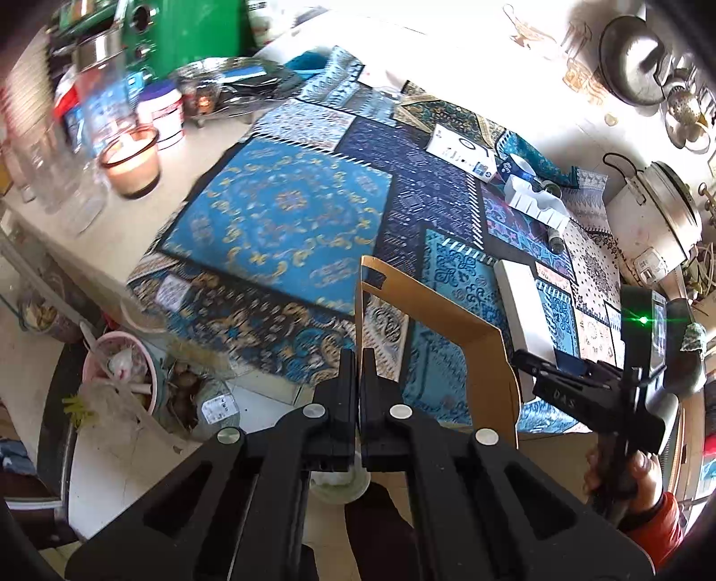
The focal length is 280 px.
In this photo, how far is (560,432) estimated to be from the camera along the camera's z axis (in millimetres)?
231

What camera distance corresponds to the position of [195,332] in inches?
7.30

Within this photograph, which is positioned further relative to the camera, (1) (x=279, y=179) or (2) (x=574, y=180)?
(2) (x=574, y=180)

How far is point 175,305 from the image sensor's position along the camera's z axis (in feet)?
0.591

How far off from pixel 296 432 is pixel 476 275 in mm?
258

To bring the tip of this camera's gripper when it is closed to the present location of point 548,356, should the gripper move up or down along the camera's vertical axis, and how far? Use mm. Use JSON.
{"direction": "down", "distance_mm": 35}

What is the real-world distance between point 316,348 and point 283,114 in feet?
1.127

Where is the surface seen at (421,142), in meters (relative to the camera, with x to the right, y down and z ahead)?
(0.100, -0.234, 0.392)

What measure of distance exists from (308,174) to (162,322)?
212 mm

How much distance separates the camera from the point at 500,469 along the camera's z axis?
0.051 metres

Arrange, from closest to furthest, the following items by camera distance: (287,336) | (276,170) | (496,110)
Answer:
(287,336) < (276,170) < (496,110)

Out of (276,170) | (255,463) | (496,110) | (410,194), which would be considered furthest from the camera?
(496,110)

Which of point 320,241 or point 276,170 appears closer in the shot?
point 320,241

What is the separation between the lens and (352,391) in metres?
0.089

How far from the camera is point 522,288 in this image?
0.859 feet

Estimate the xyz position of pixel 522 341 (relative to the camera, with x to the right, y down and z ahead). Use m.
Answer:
(0.159, 0.052, 0.233)

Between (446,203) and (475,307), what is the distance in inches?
5.61

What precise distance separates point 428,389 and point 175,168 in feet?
1.135

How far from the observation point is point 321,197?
270 mm

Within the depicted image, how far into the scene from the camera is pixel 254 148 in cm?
28.7

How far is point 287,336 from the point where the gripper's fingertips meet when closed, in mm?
83

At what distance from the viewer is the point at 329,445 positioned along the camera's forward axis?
0.067 meters

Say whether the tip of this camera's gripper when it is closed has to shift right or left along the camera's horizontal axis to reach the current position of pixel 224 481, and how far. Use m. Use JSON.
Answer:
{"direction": "left", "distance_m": 0.031}

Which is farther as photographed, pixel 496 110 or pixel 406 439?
pixel 496 110

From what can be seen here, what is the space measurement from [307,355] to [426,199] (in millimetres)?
230

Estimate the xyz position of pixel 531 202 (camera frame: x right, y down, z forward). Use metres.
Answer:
(0.256, -0.129, 0.338)

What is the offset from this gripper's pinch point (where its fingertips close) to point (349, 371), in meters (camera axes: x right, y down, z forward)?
(-0.003, -0.004, -0.032)
